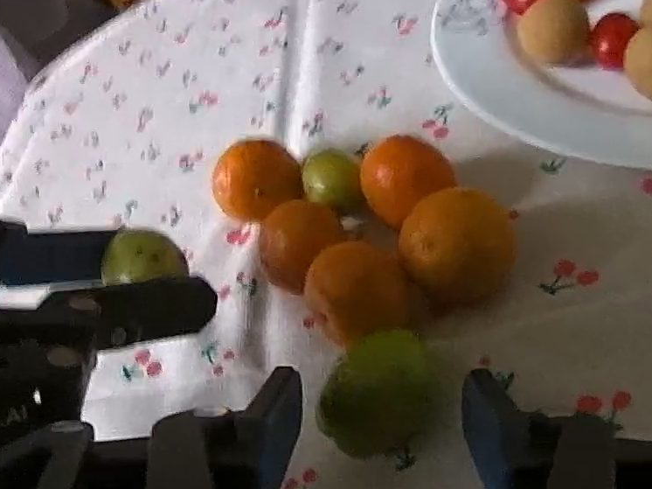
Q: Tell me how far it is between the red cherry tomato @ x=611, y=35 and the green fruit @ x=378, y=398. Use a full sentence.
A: As the crow flies, the red cherry tomato @ x=611, y=35 to the green fruit @ x=378, y=398 is 15.6 cm.
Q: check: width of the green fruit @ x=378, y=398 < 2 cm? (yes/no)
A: no
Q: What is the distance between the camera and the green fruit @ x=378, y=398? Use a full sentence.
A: The green fruit @ x=378, y=398 lies at roughly 14.4 cm from the camera.
